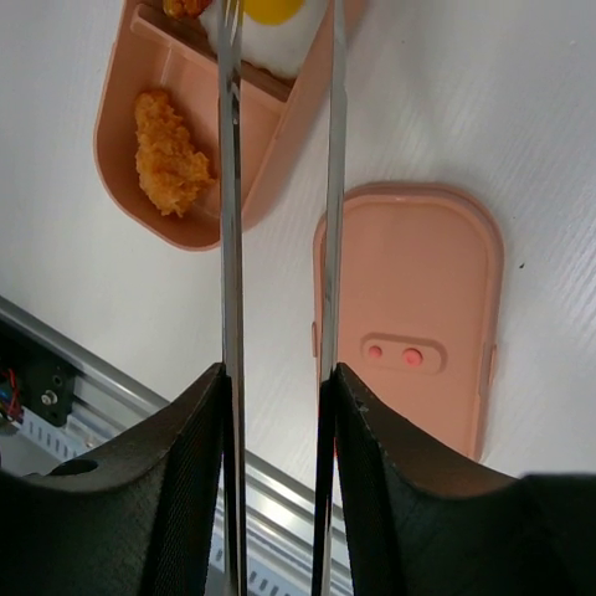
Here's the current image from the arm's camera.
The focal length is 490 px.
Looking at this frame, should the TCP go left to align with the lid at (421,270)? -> no
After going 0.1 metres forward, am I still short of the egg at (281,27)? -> yes
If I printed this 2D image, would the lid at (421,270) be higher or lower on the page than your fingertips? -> higher
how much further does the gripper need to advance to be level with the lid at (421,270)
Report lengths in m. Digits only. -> 0.098
